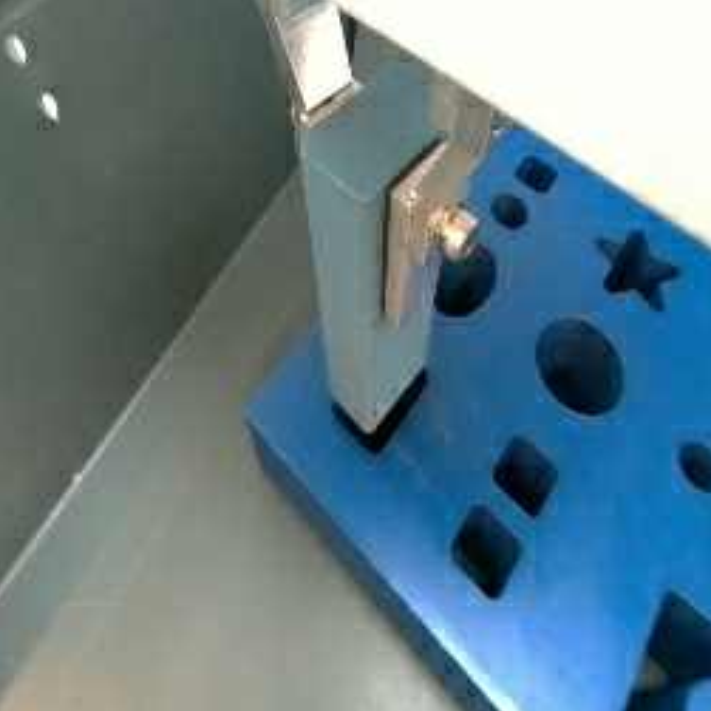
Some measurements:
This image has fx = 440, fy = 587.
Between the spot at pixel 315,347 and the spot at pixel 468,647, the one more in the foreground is the spot at pixel 468,647.
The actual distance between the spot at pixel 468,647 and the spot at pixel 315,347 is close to 12.0 centimeters.
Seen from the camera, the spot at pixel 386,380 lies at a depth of 16.8 centimeters.
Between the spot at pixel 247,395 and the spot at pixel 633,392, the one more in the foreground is the spot at pixel 633,392.
